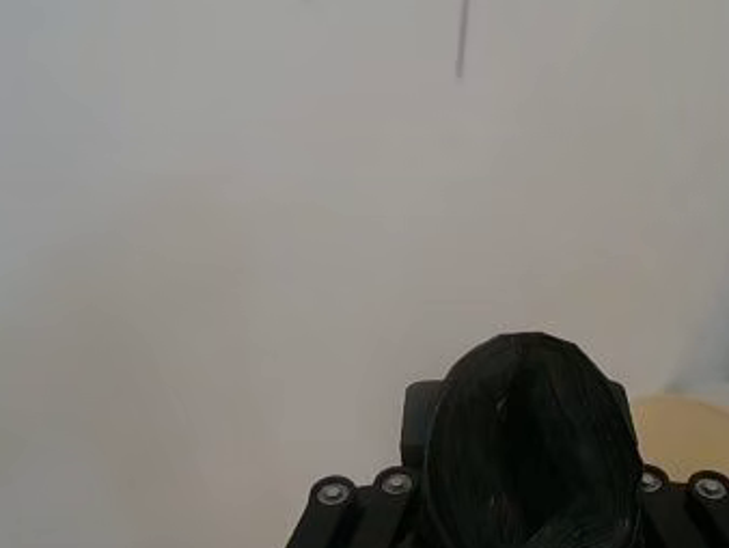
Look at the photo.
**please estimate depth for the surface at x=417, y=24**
29.5 cm

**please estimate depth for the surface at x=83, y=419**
25.3 cm

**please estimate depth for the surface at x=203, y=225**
26.6 cm

